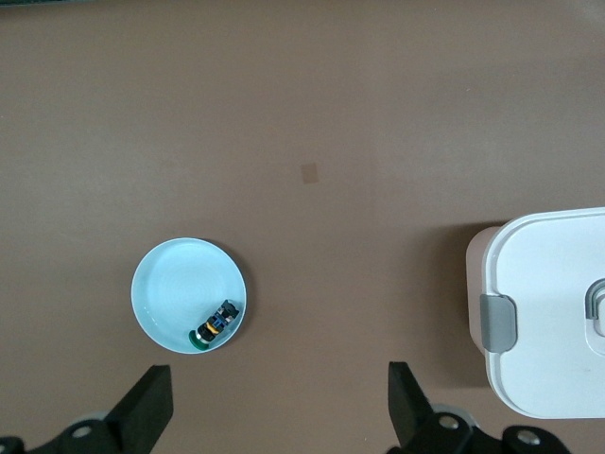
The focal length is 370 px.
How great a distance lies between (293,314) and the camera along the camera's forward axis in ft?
1.907

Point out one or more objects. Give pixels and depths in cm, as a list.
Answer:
- switch (216, 324): 55.1 cm
- plate (171, 278): 58.7 cm

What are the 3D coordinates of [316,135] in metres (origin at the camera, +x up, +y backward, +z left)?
(0.146, -0.562, -0.016)

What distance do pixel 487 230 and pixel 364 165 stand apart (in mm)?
200

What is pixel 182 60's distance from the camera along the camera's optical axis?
0.568m

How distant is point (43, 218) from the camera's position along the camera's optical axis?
59.9 centimetres

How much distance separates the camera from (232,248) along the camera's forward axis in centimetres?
58.1

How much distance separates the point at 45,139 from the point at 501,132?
0.717 meters

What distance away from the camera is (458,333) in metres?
0.566

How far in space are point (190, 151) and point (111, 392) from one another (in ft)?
1.386

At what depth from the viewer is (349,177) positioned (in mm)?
563

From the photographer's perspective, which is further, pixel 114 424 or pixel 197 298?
pixel 197 298

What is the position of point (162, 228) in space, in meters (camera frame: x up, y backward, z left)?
(0.004, -0.587, 0.230)

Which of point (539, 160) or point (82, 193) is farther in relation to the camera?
point (82, 193)

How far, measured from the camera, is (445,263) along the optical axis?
1.842 feet

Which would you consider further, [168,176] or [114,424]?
[168,176]

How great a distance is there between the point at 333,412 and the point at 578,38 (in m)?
0.674

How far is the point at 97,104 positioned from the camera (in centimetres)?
58.1
